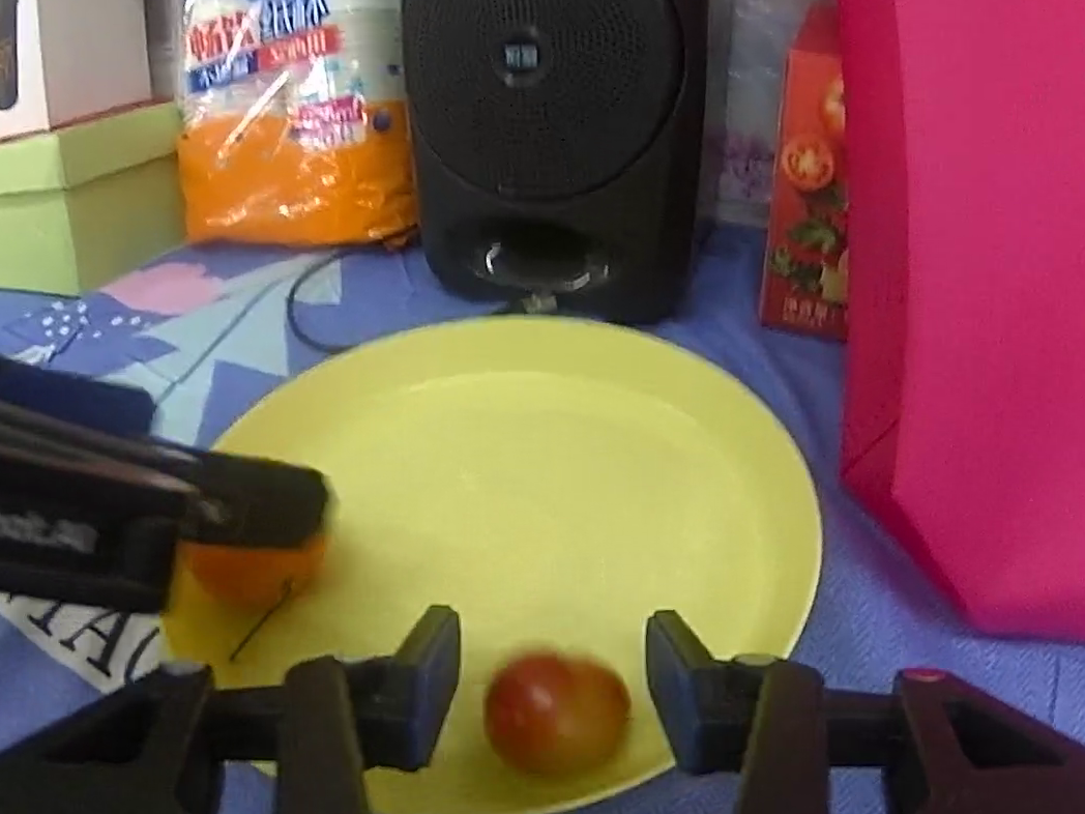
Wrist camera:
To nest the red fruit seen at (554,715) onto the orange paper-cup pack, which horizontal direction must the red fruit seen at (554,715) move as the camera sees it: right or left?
left
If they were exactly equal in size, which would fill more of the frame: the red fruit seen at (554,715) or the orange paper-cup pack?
the red fruit
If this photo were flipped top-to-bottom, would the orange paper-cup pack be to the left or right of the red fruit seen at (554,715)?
left
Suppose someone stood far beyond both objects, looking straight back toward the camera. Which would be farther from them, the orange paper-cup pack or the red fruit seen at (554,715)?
the red fruit
